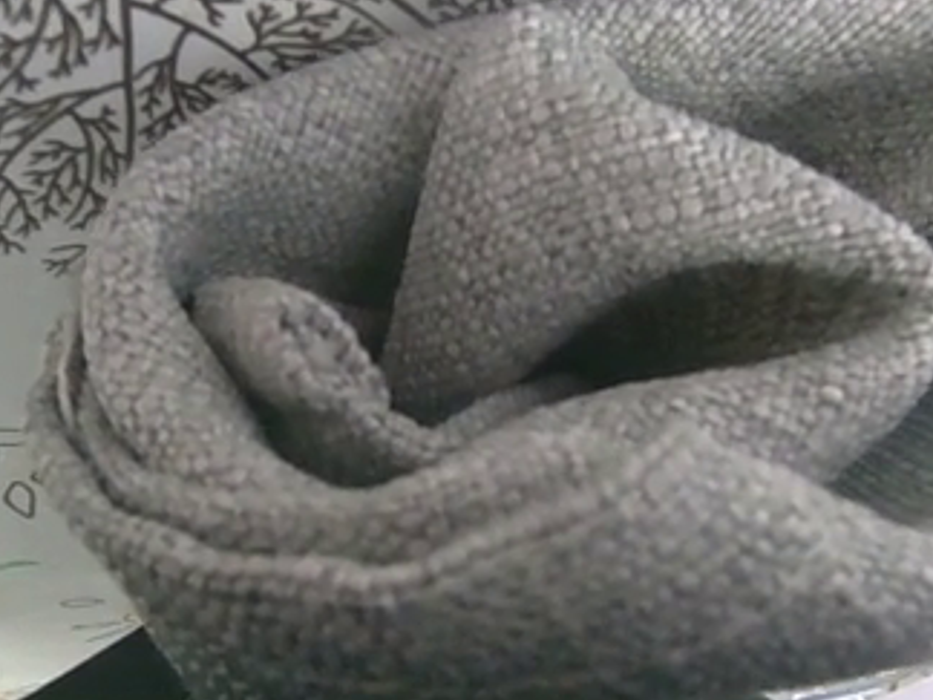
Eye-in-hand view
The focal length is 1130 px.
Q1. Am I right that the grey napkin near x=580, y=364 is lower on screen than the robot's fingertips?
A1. No

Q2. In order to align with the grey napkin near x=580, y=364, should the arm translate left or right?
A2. Right

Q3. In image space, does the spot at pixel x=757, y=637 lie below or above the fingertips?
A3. Below

